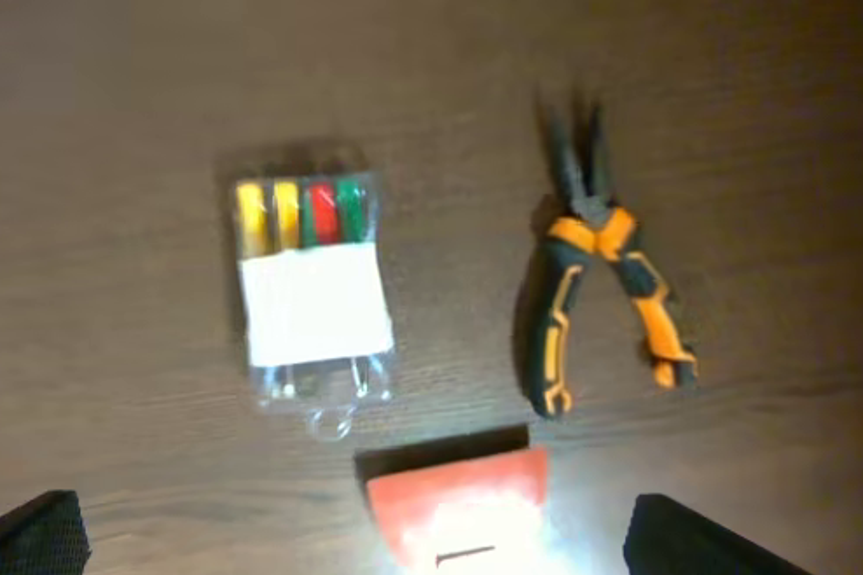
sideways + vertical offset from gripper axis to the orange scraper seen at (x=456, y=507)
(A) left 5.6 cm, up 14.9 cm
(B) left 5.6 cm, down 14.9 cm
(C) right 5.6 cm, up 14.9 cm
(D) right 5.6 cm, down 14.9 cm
D
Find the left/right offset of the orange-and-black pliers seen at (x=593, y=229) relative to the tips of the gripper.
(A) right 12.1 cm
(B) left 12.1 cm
A
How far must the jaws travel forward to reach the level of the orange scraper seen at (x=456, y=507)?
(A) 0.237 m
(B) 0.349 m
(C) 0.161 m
C
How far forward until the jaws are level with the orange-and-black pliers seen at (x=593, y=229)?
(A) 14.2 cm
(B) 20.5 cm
B
